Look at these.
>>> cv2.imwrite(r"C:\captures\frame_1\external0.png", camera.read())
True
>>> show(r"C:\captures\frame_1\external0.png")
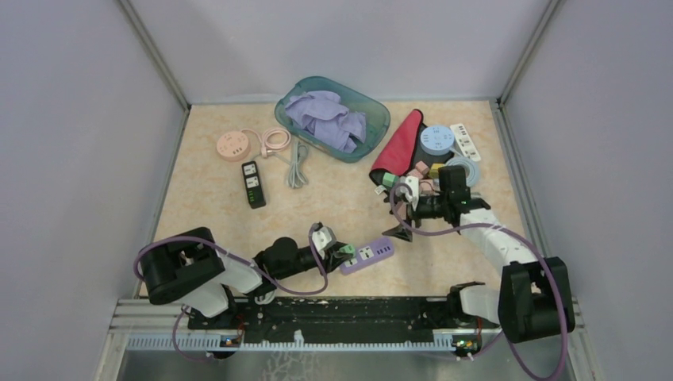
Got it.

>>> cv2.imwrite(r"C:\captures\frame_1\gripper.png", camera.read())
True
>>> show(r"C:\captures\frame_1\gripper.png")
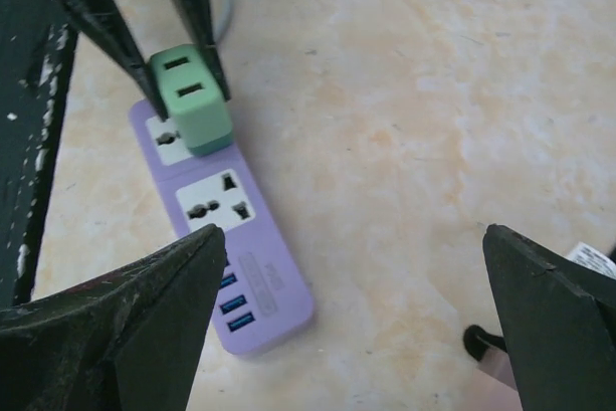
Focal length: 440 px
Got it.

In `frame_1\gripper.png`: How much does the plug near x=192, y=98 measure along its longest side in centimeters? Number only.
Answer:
5.6
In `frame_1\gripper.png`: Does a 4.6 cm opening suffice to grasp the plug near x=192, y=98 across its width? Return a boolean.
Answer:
True
